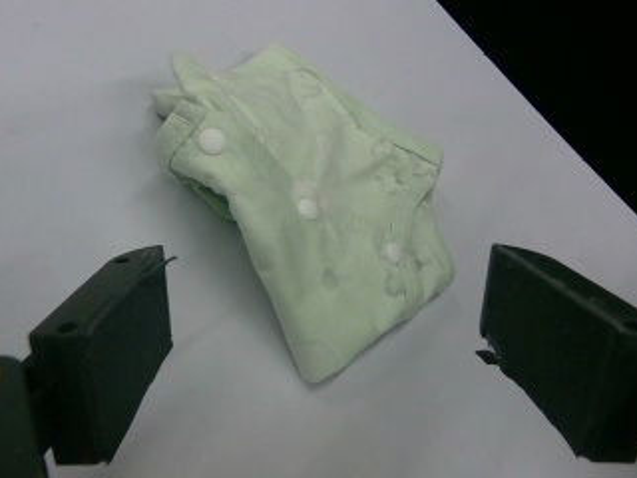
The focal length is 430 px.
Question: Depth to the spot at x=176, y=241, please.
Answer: The depth is 16.7 centimeters.

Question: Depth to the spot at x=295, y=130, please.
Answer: The depth is 19.1 centimeters.

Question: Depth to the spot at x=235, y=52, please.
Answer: The depth is 23.5 centimeters.

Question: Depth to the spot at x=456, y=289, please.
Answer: The depth is 23.2 centimeters.

